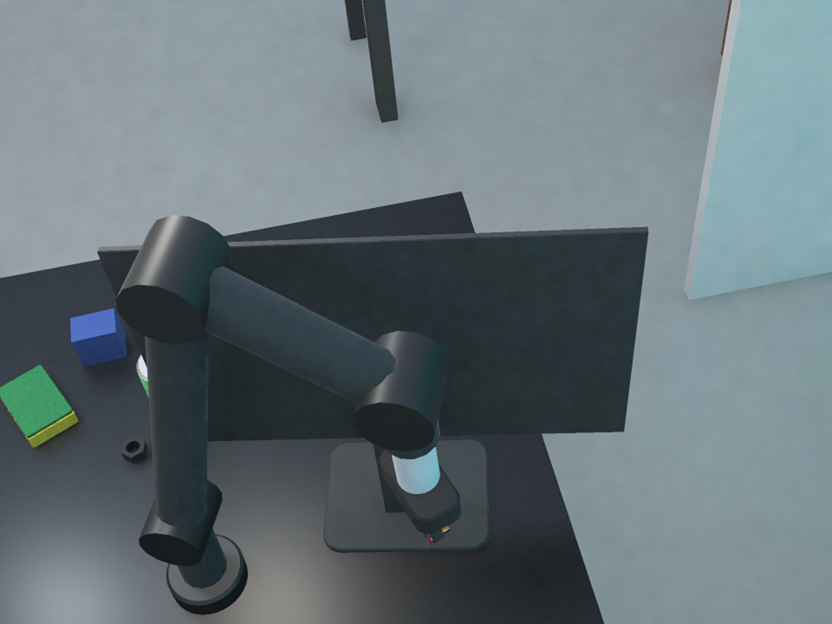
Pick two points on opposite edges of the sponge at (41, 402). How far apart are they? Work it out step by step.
Real size: about 7.4 cm
Opposite edges: (15, 420), (59, 391)
Size in pixels = sqrt((59 - 15)^2 + (420 - 391)^2) = 53 px
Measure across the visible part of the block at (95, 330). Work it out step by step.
Real size: about 7.8 cm
Opposite edges: (92, 313), (103, 362)
Size in pixels = sqrt((103 - 92)^2 + (362 - 313)^2) = 50 px
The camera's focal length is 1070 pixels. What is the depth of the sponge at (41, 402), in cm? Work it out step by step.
Depth = focal length * real size / size in pixels = 1070 * 7.4 / 53 = 149.4 cm
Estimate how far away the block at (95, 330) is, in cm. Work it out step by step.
Depth = focal length * real size / size in pixels = 1070 * 7.8 / 50 = 166.9 cm
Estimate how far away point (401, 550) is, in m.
1.40
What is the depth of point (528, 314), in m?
1.16
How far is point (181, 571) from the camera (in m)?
1.33
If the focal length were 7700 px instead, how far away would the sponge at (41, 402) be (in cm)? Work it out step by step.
Depth = focal length * real size / size in pixels = 7700 * 7.4 / 53 = 1075.1 cm
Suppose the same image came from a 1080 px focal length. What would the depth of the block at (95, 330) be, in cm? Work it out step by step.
Depth = focal length * real size / size in pixels = 1080 * 7.8 / 50 = 168.5 cm
